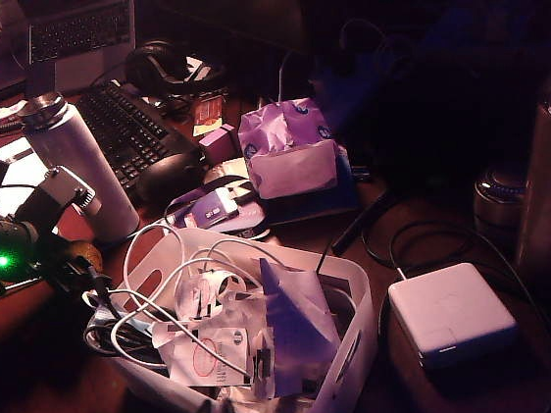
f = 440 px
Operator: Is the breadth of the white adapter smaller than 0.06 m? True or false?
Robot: false
